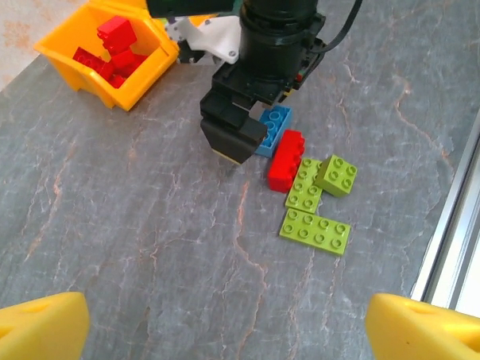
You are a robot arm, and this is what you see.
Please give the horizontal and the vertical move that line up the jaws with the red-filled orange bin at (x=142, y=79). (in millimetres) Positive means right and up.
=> [-119, 22]
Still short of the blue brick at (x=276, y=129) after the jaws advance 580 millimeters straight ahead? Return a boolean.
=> false
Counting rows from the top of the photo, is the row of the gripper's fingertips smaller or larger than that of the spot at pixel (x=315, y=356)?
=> smaller
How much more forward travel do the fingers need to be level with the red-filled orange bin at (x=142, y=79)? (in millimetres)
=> 393
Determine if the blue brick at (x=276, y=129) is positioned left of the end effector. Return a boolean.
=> false
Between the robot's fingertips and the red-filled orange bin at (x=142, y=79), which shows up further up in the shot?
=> the red-filled orange bin at (x=142, y=79)
